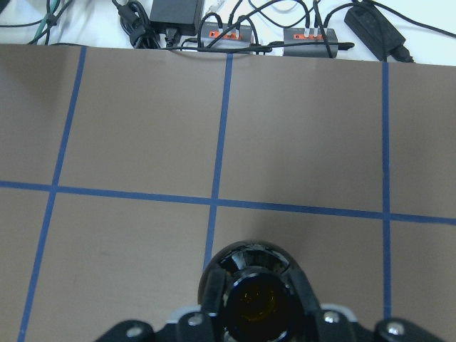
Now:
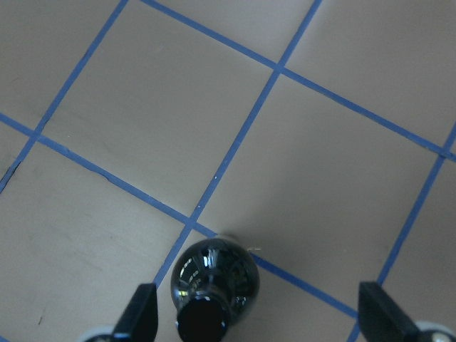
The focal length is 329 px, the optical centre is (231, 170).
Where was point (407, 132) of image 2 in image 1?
out of view
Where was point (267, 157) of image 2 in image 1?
[423, 307]
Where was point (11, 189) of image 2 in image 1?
out of view
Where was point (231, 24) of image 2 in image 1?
[323, 192]
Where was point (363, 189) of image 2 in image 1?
out of view
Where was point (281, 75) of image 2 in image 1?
[392, 221]
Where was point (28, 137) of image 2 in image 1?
out of view
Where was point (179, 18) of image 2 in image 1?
[273, 207]
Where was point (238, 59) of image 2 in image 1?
[346, 223]
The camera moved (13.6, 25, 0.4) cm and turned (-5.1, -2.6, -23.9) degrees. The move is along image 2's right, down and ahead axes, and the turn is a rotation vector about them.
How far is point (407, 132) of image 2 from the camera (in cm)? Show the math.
Match in image 1: out of view, so can't triangulate
Depth ≈ 43.5 cm
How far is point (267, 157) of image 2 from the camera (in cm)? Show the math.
Match in image 1: (423, 307)
Lens distortion: small
Corrected for the turn = (423, 307) rotated by (5.1, 2.6, 23.9) degrees = (369, 344)
Disparity in y = 344 - 157 = 187 px
Pixels from centre = 344 - 170 = 174 px
Depth = (focal length · move down - pixels from centre · move ahead) / disparity = (329 · 25 - 174 · 0.4) / 187 = (8225 - 69.6) / 187 = 8155.4 / 187 = 43.6 cm
